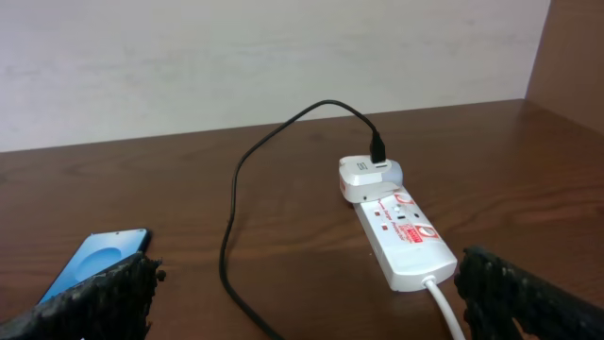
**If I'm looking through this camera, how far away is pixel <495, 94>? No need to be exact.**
Its depth is about 25 inches.

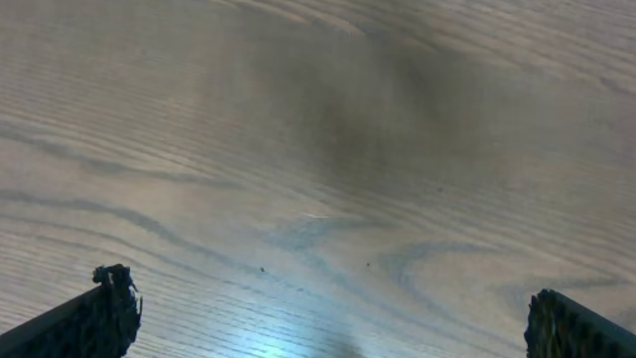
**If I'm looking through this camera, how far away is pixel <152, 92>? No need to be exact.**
Its depth is about 17 inches.

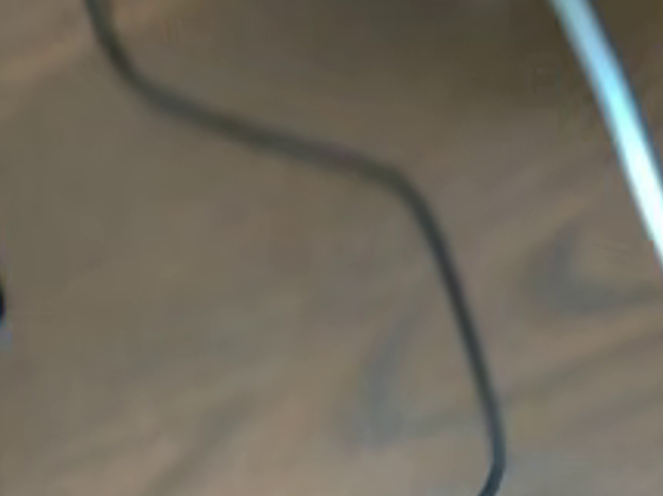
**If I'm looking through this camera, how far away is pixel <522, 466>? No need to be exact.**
Its depth is about 16 inches.

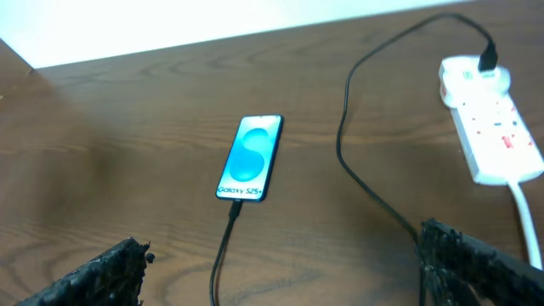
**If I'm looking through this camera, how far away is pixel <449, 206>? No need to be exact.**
Its depth is about 12 inches.

